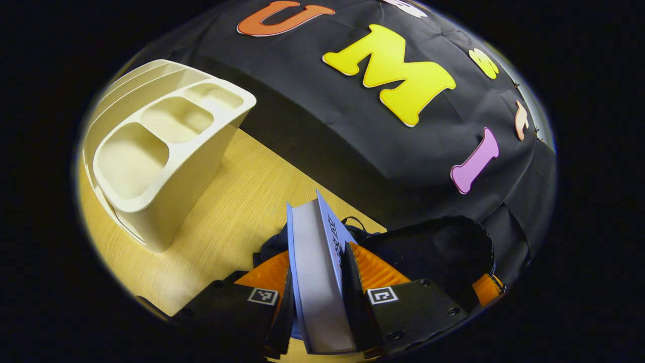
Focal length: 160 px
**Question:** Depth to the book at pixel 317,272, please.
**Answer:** Somewhere near 96 millimeters.

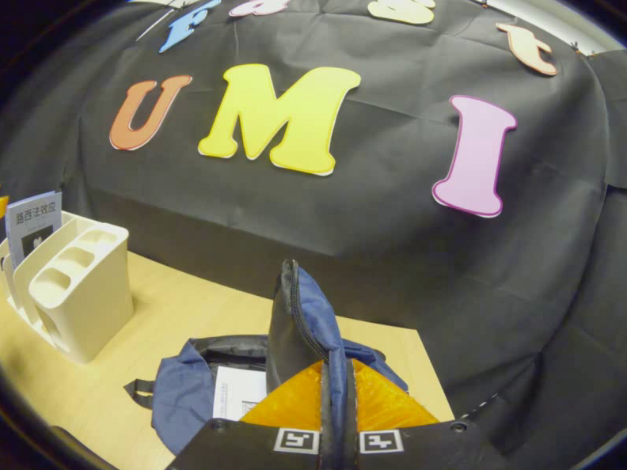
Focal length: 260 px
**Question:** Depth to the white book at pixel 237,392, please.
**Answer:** Somewhere near 295 millimeters.

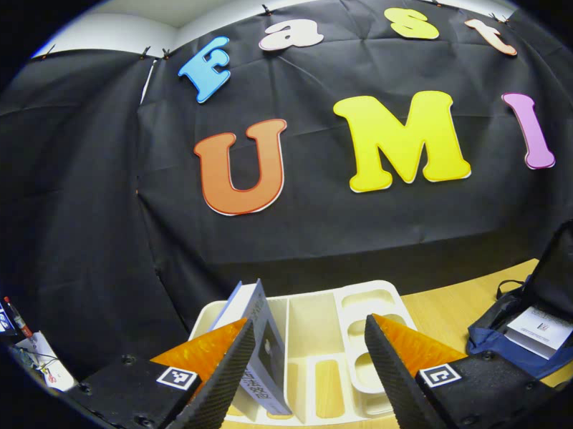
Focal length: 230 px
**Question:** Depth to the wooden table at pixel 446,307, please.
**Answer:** Somewhere near 418 millimeters.

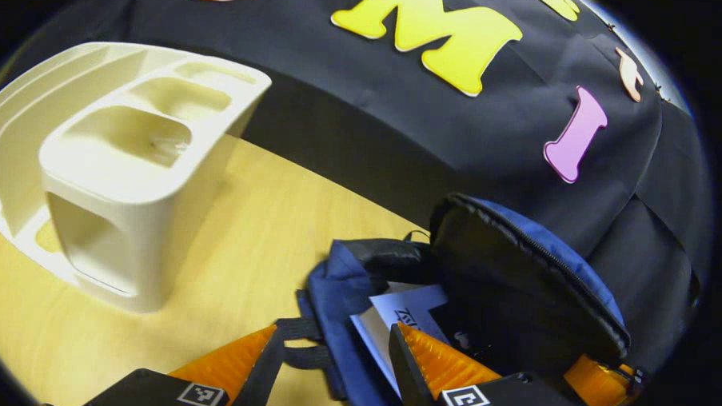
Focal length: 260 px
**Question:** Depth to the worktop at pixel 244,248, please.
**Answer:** Somewhere near 261 millimeters.

